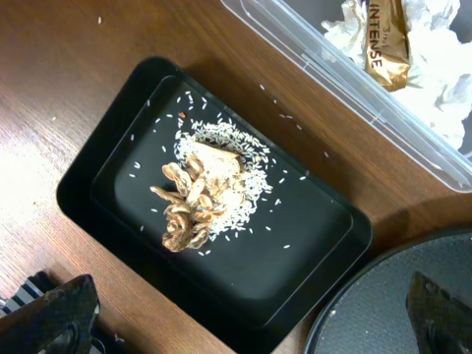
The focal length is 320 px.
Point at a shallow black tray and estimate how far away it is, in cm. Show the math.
Location: (249, 288)
Edge pixels: (100, 125), (320, 298)
Apparent size = √((320 − 100)² + (298 − 125)²) = 280 px
Real size ≈ 28.1 cm
Distance from the camera = focal length × real size ÷ apparent size = 320 × 28.1 ÷ 280 = 32.1 cm
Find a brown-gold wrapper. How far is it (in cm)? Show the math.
Location: (386, 33)
Edge pixels: (367, 45), (406, 45)
Apparent size = 406 − 367 = 39 px
Real size ≈ 3.4 cm
Distance from the camera = focal length × real size ÷ apparent size = 320 × 3.4 ÷ 39 = 27.9 cm
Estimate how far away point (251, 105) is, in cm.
32.6
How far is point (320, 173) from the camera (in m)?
0.33
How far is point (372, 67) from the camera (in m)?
0.28
